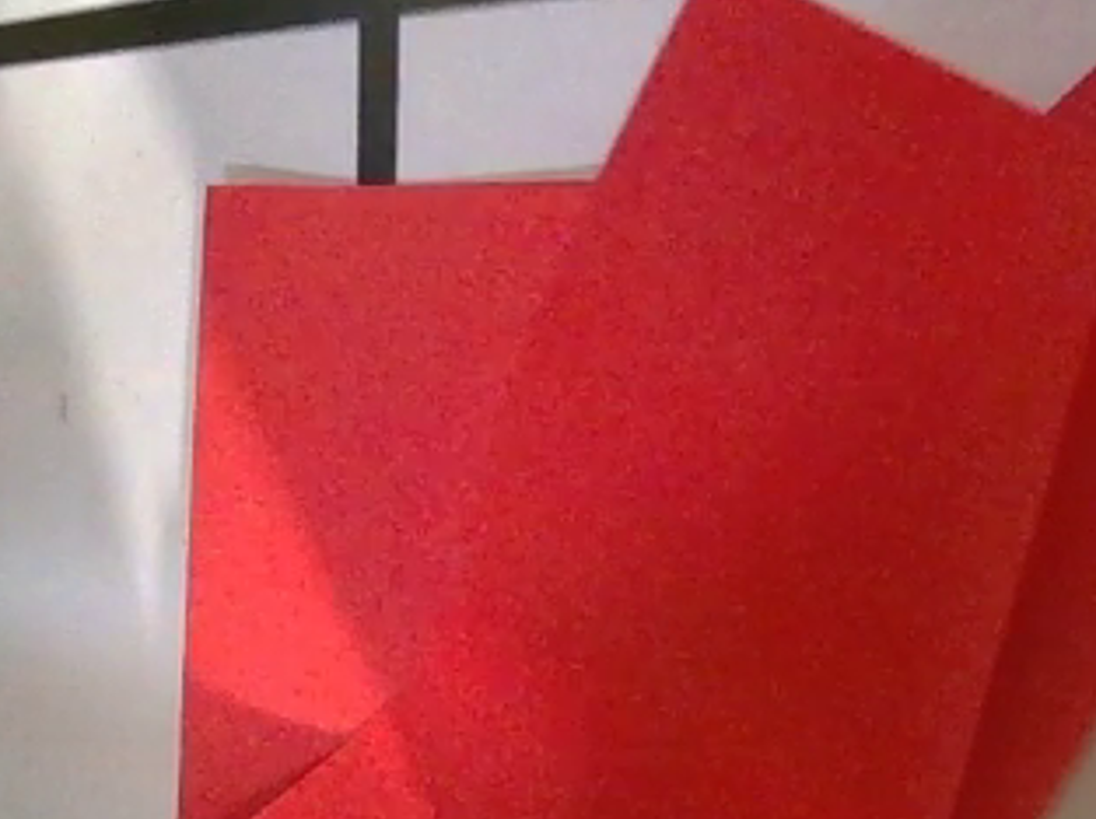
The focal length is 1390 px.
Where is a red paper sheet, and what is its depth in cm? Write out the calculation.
Pixel: (681, 729)
Edge pixels: (470, 499), (956, 777)
Apparent size = √((956 − 470)² + (777 − 499)²) = 560 px
True size ≈ 3.5 cm
Distance = focal length × true size ÷ apparent size = 1390 × 3.5 ÷ 560 = 8.7 cm
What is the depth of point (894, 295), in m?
0.07
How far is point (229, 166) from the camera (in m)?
0.11
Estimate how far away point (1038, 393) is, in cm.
6.9
